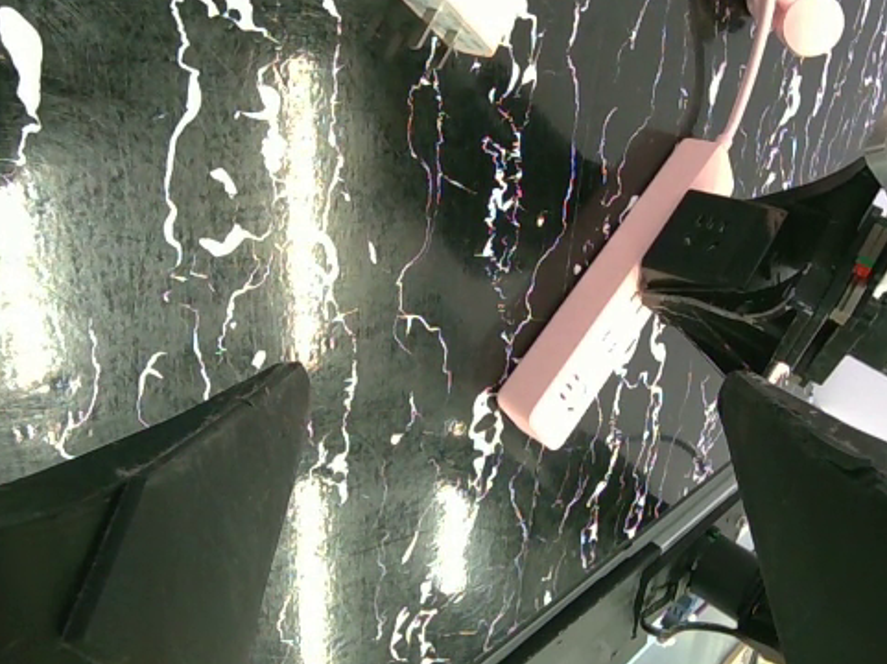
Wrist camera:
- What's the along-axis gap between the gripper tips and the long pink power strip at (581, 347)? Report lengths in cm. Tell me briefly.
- 14.2 cm from the fingertips.
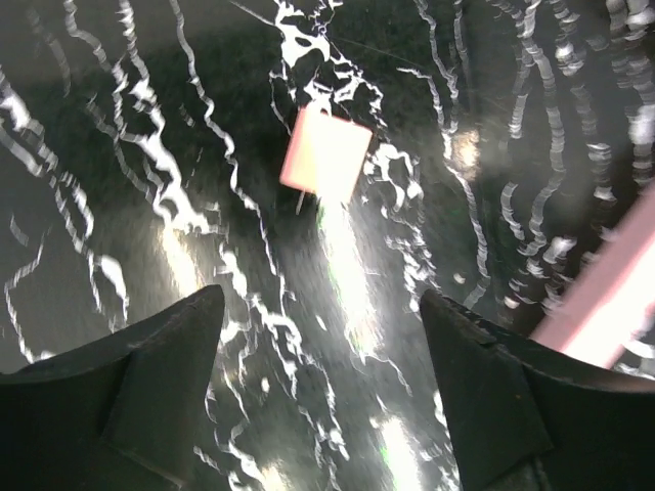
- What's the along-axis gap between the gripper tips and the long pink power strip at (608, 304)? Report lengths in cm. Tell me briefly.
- 6.1 cm from the fingertips.
